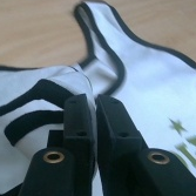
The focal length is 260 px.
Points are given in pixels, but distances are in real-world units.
Estimate the distance that separates the spot at (x=162, y=44) and the spot at (x=174, y=137). Round it. Tell me briefly.
=> ~16cm
Depth to the spot at (x=120, y=94), please. Round it. Tell me briefly.
=> The spot at (x=120, y=94) sits about 26cm away.
Find the distance between the spot at (x=14, y=33) and the camera. Round it. Tell me briefly.
=> Approximately 28cm.
How far is the spot at (x=76, y=128) from me, looking through this camera? Round it. Tell me briefly.
=> Roughly 8cm.
Need to know the nearer one: the spot at (x=162, y=44) or the spot at (x=174, y=137). Tell me briefly.
=> the spot at (x=174, y=137)
The spot at (x=108, y=8) and the spot at (x=144, y=66): which one is nearer to the camera? Tell me briefly.
=> Going with the spot at (x=144, y=66).
Calculate the distance from the spot at (x=120, y=94) to the spot at (x=108, y=8). Round it. Tell me briefly.
=> 14cm or so.
How far do you reckon the spot at (x=14, y=33) is from the spot at (x=76, y=128)? Round it. Tell me briefly.
=> Around 23cm, point to point.
